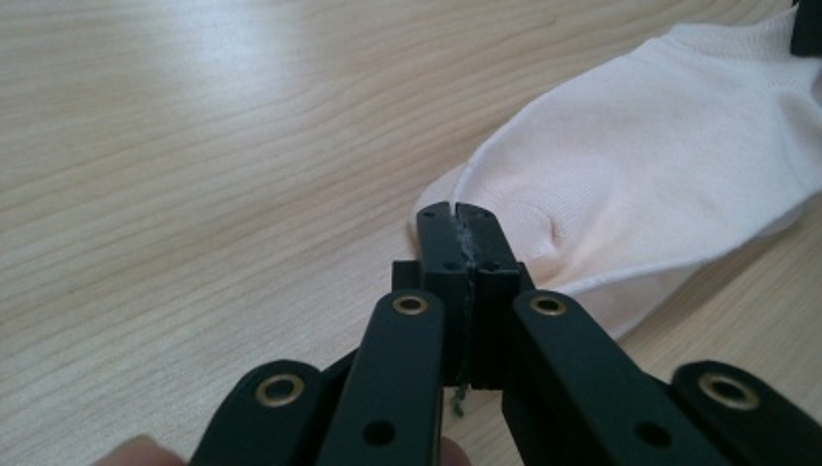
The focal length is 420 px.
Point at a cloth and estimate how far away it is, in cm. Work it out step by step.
Position in the image: (654, 164)
Edge pixels: (581, 76), (705, 262)
Span in pixels = √((705 - 581)² + (262 - 76)²) = 224 px
True span ≈ 8.6 cm
Depth = focal length · true span / span in pixels = 420 · 8.6 / 224 = 16.1 cm
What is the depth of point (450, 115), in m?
0.19
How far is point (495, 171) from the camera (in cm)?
15.0
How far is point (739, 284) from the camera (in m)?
0.17
